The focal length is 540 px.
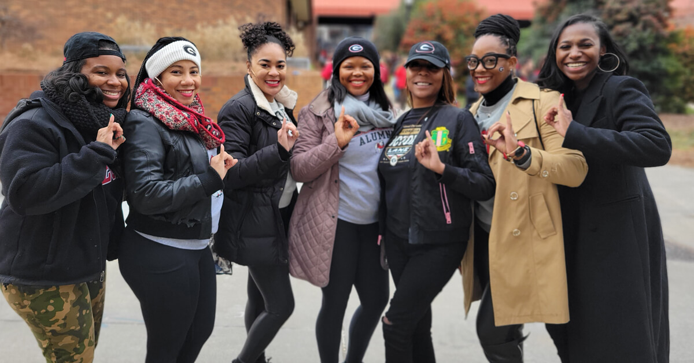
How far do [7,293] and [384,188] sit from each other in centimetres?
183

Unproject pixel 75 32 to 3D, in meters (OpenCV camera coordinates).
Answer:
(-6.24, -3.43, 12.30)

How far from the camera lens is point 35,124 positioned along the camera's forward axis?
81.1 inches

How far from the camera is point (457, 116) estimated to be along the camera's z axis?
2865 millimetres

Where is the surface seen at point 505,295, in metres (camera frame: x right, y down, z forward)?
(0.80, 0.58, 2.70)

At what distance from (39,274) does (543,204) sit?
2265mm

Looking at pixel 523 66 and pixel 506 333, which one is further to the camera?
pixel 523 66

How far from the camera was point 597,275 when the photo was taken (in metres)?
2.58

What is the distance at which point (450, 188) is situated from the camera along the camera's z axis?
2768 mm

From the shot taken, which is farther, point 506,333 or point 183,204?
point 506,333

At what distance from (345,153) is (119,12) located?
1129 centimetres

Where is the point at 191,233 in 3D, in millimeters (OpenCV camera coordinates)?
(-705, 235, 2434)

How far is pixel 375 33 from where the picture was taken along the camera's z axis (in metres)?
32.8

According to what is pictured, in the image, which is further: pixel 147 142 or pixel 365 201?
pixel 365 201

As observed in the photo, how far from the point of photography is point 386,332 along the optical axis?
2893mm

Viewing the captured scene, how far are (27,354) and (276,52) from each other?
8.58 ft

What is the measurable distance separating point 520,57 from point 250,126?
17.1 meters

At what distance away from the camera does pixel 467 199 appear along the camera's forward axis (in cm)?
283

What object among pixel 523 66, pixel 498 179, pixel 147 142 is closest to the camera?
pixel 147 142

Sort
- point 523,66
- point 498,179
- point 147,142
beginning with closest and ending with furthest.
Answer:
point 147,142 → point 498,179 → point 523,66

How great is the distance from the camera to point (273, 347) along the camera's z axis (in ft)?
12.4

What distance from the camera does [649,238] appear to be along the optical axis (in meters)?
2.64

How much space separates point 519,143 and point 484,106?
2.01 feet
